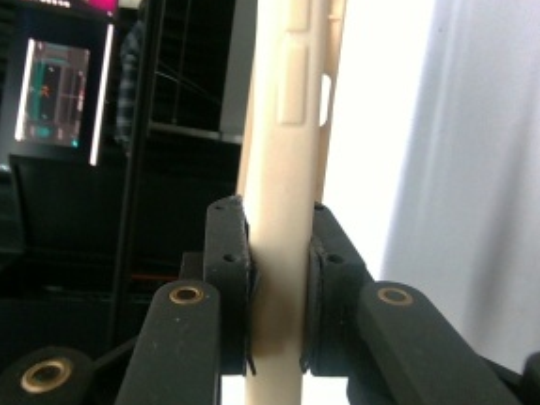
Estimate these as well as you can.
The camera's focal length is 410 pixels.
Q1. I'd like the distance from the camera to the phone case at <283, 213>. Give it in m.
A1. 0.078 m

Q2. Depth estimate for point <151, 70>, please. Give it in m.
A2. 1.212 m

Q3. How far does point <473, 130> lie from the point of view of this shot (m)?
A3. 0.179 m

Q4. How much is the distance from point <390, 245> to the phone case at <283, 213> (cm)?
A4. 15.3 cm

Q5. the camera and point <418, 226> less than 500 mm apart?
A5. yes

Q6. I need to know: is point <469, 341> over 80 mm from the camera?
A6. yes

